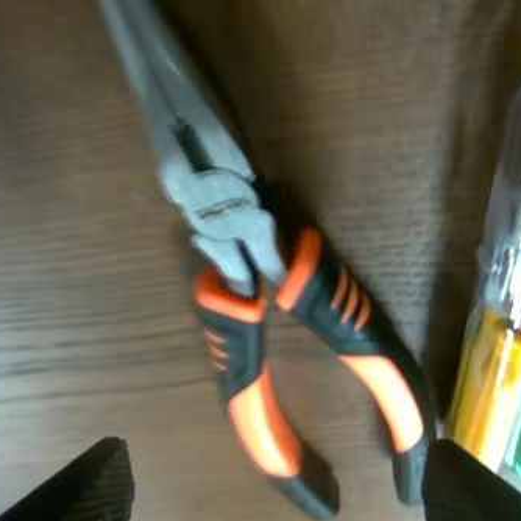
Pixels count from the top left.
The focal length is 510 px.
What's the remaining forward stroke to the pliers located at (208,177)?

3.3 cm

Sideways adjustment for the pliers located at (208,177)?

left: 1.4 cm

